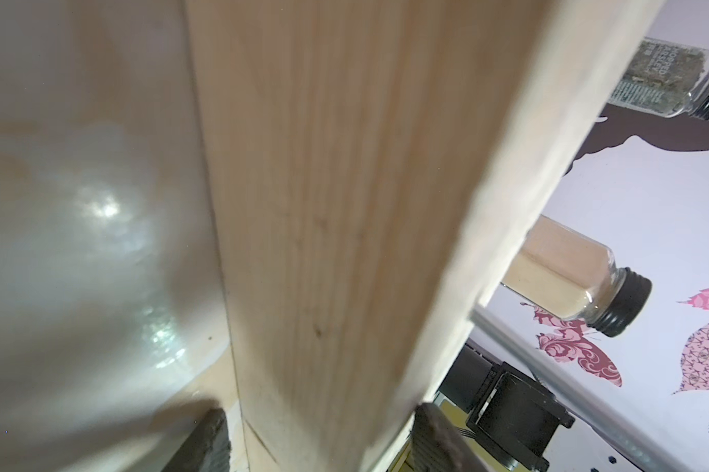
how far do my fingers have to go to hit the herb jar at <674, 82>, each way Estimate: 31.9 cm to the right, 6.2 cm up and 26.7 cm forward.
